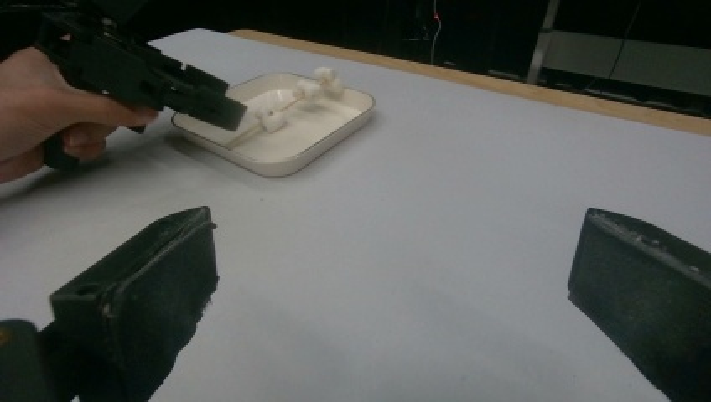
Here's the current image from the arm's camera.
- proximity winner the tray at x=327, y=139 vs the spot at pixel x=517, y=230: the spot at pixel x=517, y=230
- depth of the spot at pixel x=517, y=288: 20.1 centimeters
- depth to the spot at pixel x=443, y=215: 24.9 centimeters
- camera-to-spot at pixel x=205, y=146 distance: 30.8 centimeters
- which nearer the spot at pixel x=267, y=143 vs the spot at pixel x=517, y=201: the spot at pixel x=517, y=201
- depth to the spot at pixel x=515, y=372: 16.5 centimeters
- distance from the tray at x=327, y=139 to the spot at pixel x=515, y=372: 20.9 centimeters
